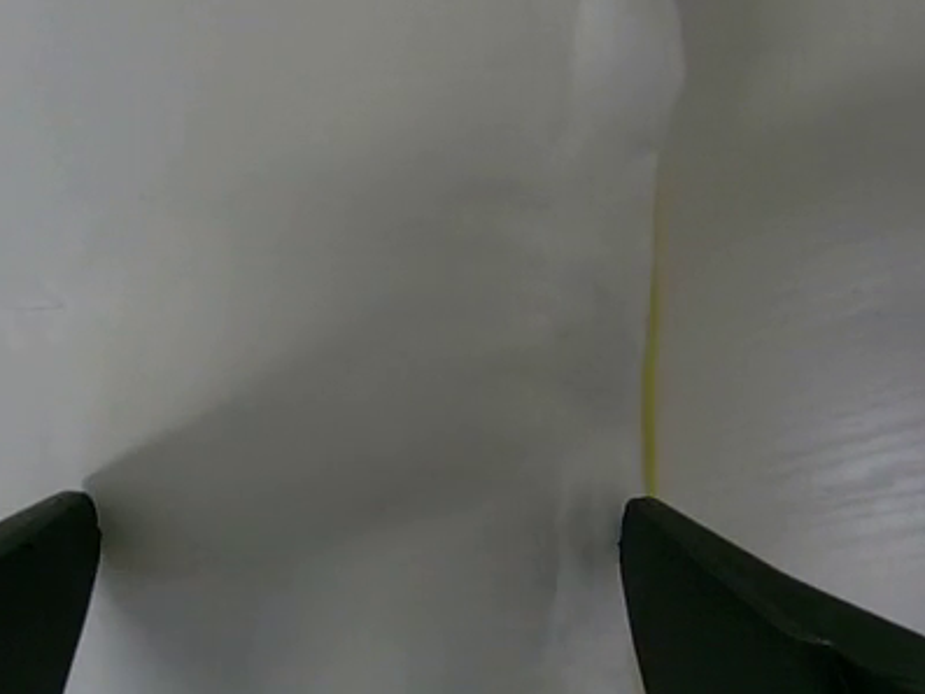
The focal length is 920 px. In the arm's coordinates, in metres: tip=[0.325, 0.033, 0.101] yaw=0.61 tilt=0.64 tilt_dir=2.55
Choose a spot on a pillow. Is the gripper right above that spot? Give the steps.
Pillow: pixel (206, 199)
Going straight down, the gripper lands at: (365, 511)
Offset right in the image ≈ -0.027 m
Offset up in the image ≈ 0.051 m
Image right, in the arm's axes = (cos(yaw), sin(yaw)) = (cos(0.61), sin(0.61)) = (0.820, 0.573)
Image up, in the arm's axes = (-sin(yaw), cos(yaw)) = (-0.573, 0.820)
Move = offset right * image right + offset up * image up = -0.027 * (0.820, 0.573) + 0.051 * (-0.573, 0.820) = (-0.051, 0.026) m
New position = tip + move = (0.325, 0.033) + (-0.051, 0.026) = (0.274, 0.059) m
Distance to move = sqrt((-0.051)^2 + 0.026^2) = 0.057 m
Lined up (within 0.02 m)? 0.057 >= 0.02, so no
